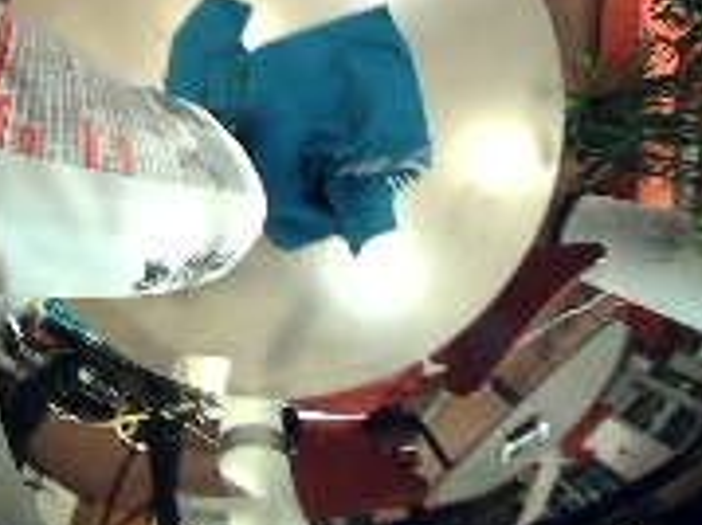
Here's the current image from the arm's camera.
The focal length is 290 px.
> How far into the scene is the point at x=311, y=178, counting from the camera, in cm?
Approximately 25.4cm.
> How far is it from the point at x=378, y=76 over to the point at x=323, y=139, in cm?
Approximately 15.6cm.
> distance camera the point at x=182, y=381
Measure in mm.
Approximately 441mm.
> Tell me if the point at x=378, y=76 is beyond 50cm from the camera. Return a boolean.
False
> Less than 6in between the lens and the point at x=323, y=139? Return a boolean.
False
